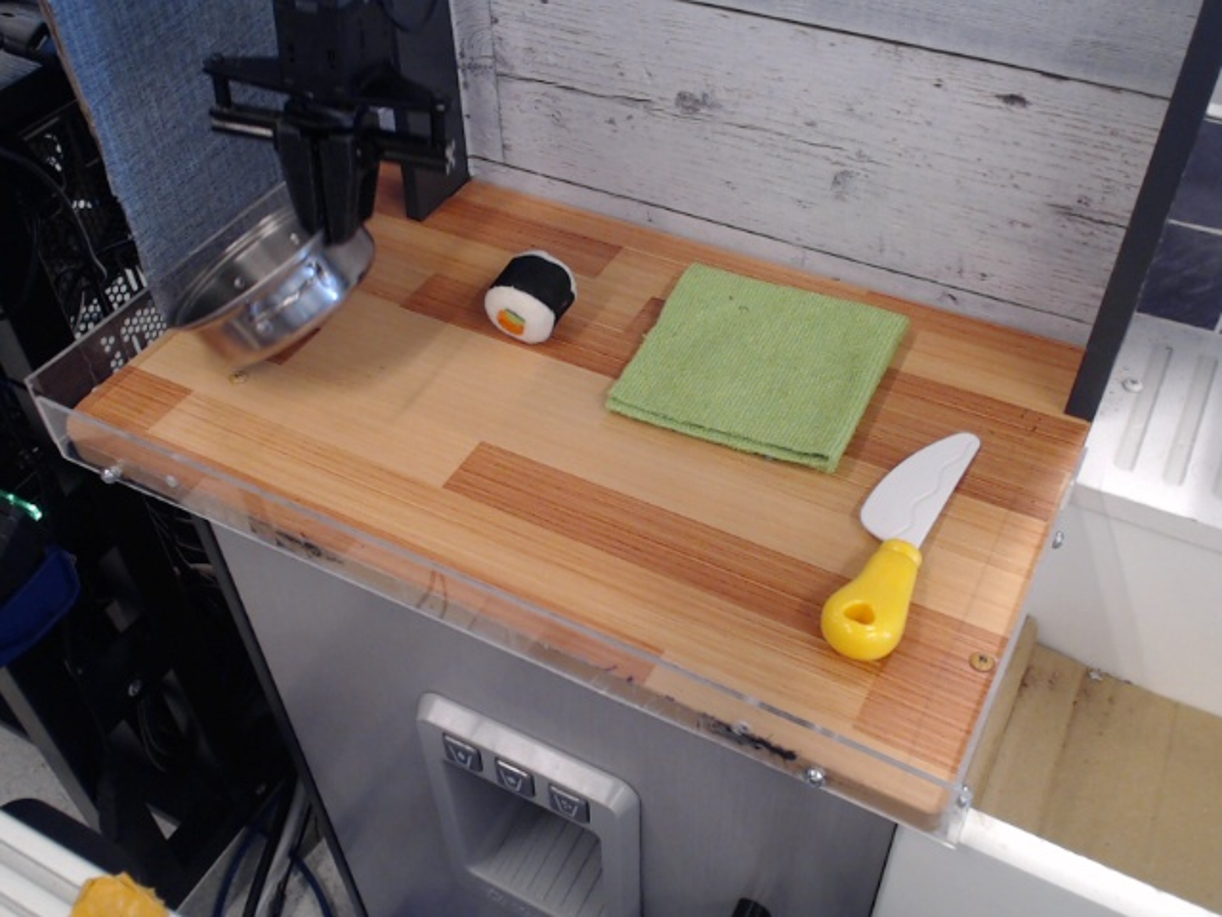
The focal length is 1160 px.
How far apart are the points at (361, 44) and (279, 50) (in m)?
0.03
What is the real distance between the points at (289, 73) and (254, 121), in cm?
3.4
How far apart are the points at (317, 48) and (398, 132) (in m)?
0.05
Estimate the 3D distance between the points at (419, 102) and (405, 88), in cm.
1.3
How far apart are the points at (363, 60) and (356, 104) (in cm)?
2.0
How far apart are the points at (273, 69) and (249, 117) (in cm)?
2.2
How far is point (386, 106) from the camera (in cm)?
45.2
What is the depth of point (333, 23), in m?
0.43
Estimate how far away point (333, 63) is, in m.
0.44
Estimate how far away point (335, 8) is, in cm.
42.8
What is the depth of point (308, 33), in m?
0.44
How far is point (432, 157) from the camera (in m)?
0.47
